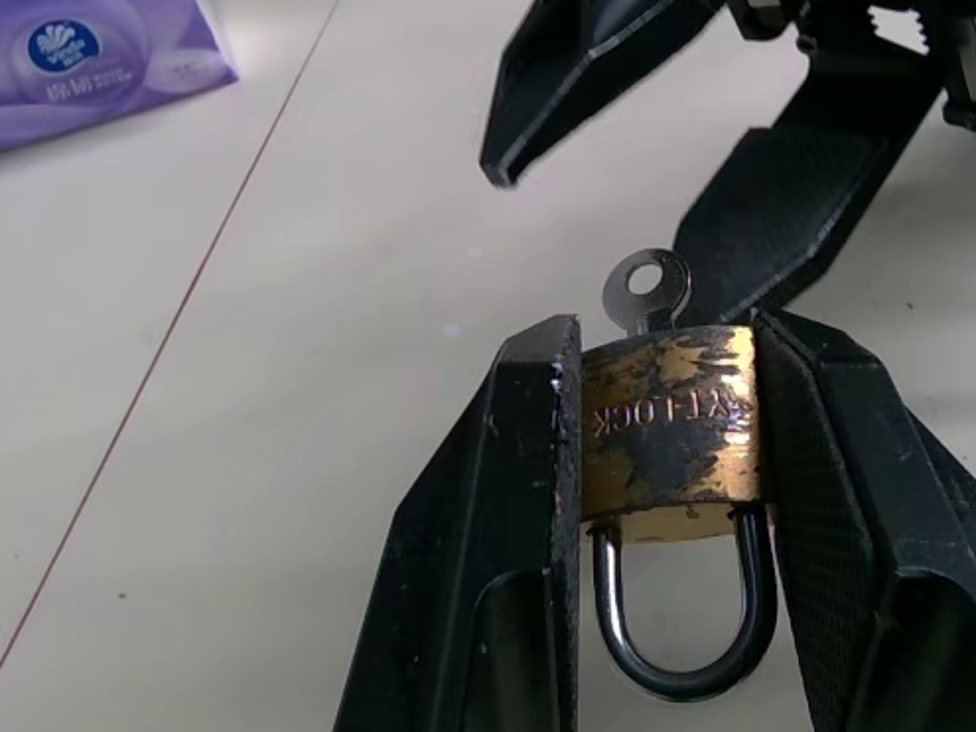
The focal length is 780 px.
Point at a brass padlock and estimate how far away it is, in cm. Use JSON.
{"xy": [669, 413], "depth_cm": 8.9}
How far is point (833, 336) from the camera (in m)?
0.086
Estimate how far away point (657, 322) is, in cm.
10.7
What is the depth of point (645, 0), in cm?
8.7
